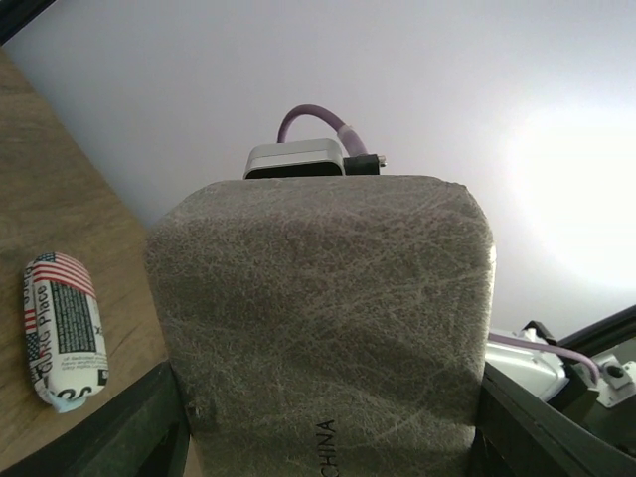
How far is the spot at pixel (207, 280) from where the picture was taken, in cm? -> 7.3 cm
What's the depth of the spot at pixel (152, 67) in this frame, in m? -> 0.630 m
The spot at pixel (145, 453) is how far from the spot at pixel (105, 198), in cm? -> 63.0 cm
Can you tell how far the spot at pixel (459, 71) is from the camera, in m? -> 0.628 m
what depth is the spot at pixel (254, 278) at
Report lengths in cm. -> 7.2 cm
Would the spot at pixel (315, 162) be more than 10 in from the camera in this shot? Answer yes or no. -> no
